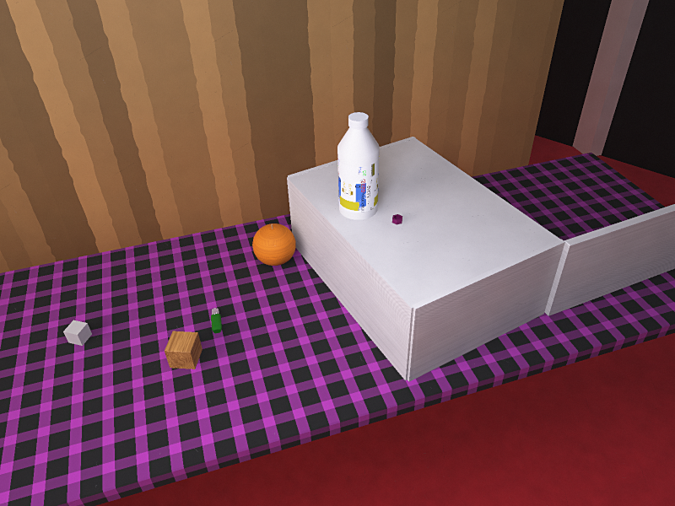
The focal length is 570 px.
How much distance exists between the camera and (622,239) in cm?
92.2

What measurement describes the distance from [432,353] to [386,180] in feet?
1.09

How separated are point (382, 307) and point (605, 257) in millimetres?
387

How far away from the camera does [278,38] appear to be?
1.23 m

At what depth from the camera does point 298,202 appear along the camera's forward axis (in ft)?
3.39

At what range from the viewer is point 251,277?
1071mm

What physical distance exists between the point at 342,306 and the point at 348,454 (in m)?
0.86

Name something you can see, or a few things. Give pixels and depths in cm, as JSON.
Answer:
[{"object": "plug", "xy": [216, 320], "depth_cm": 96.9}, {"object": "bottle", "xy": [358, 169], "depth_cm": 87.6}, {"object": "cube", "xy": [183, 350], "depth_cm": 88.1}, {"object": "block", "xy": [78, 332], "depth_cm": 93.5}]

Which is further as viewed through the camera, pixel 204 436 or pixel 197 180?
pixel 197 180

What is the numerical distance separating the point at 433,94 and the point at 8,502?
3.964 ft

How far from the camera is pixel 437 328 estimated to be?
32.71 inches

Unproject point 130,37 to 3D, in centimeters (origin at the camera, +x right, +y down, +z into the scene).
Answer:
(-41.5, -43.1, 113.7)

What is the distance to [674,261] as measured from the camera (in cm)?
104.0

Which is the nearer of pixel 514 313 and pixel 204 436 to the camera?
pixel 204 436

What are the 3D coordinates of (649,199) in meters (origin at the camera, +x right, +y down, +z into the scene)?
(0.677, -0.116, 1.235)

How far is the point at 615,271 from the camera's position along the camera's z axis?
97.5 cm

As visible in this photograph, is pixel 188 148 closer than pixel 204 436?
No

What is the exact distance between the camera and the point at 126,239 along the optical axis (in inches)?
55.70
